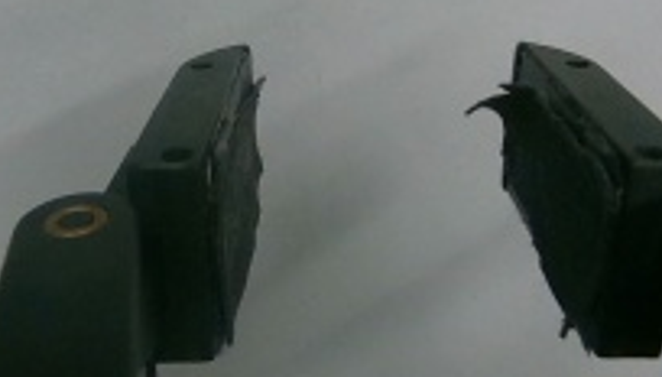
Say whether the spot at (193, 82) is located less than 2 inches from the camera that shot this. no
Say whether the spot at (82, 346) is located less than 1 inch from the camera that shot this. no
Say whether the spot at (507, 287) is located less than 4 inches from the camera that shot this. no
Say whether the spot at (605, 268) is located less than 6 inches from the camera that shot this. yes
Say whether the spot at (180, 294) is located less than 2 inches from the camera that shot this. no
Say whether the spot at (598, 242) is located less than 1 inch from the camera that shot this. no
